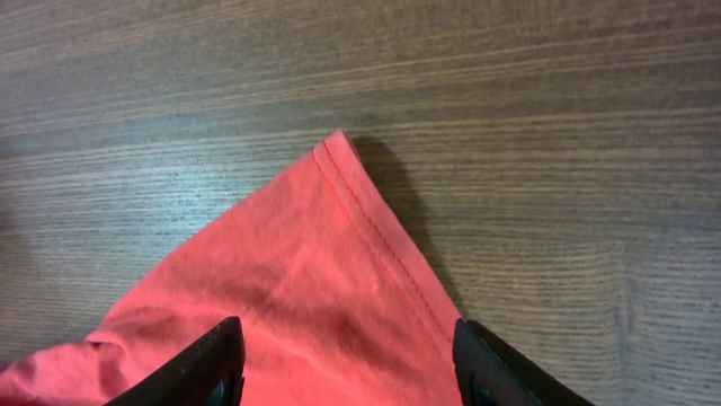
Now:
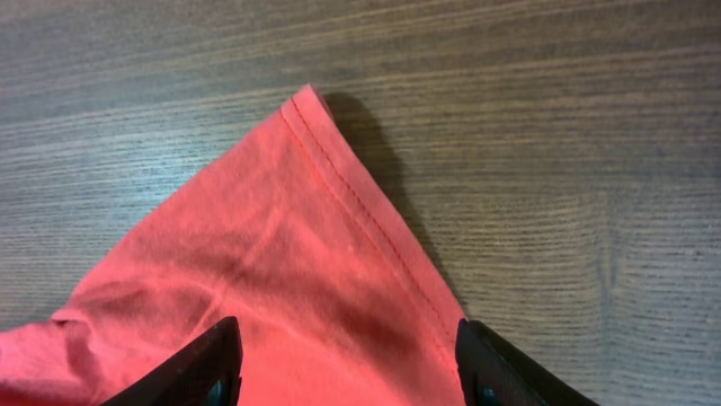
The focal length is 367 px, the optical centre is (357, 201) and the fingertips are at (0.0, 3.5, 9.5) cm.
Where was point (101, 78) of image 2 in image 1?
[144, 114]
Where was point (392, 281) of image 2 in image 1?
[414, 319]
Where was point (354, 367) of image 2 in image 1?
[375, 401]
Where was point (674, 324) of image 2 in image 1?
[692, 374]
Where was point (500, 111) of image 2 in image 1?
[520, 160]
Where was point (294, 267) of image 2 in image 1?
[320, 302]
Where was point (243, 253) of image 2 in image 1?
[273, 286]
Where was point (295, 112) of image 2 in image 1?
[326, 155]
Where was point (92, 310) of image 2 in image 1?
[127, 334]
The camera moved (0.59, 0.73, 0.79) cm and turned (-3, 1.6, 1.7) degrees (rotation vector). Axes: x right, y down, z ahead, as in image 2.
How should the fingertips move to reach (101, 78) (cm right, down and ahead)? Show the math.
Same point in image 1: (144, 114)
Lens distortion: small
With the camera's turn undone = (144, 114) rotated by (3, -1.6, -1.7) degrees = (124, 99)
Parallax in x = 124 - 101 = 23 px
Pixels from centre = 124 - 357 = -233 px
Depth = (focal length · move right - pixels from centre · move ahead) / parallax = (367 · 0.59 - (-233) · 0.79) / 23 = (216.53 - (-184.07)) / 23 = 400.6 / 23 = 17.4 cm
Right of the camera ≈ -12.3 cm
Down from the camera ≈ -5.9 cm
Offset = (right, down, depth) - fingertips = (-12.3, -5.9, 17.4) - (0.0, 3.5, 9.5) = (-12.3, -9.4, 7.9) cm
Is that point where the fingertips would close? no
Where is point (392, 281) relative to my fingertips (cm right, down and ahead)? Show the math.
Same point in image 1: (414, 319)
Lens distortion: small
With the camera's turn undone = (414, 319) rotated by (3, -1.6, -1.7) degrees = (406, 296)
Parallax in y = 296 - 281 = 15 px
Pixels from centre = 296 - 201 = 95 px
Depth = (focal length · move down - pixels from centre · move ahead) / parallax = (367 · 0.73 - 95 · 0.79) / 15 = (267.91 - 75.05) / 15 = 192.86 / 15 = 12.9 cm
Right of the camera = (x - centre x) · depth / focal length = (392 - 357) · 12.9 / 367 = 1.2 cm
Down from the camera = (y - centre y) · depth / focal length = (281 - 201) · 12.9 / 367 = 2.8 cm
Offset = (right, down, depth) - fingertips = (1.2, 2.8, 12.9) - (0.0, 3.5, 9.5) = (1.2, -0.7, 3.4) cm
Is that point where the fingertips would close? no
